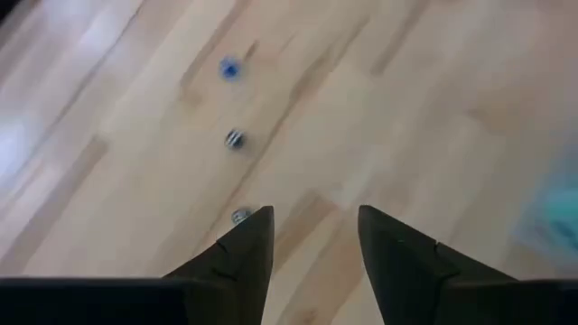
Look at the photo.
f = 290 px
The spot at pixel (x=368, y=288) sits 0.264 m from the camera.
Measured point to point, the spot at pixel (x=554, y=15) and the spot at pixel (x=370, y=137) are 0.215 m apart.
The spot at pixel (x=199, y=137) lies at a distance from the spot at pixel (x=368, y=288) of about 0.219 m.
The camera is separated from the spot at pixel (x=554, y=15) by 0.282 m.
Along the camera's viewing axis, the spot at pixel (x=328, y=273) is 0.269 m out.
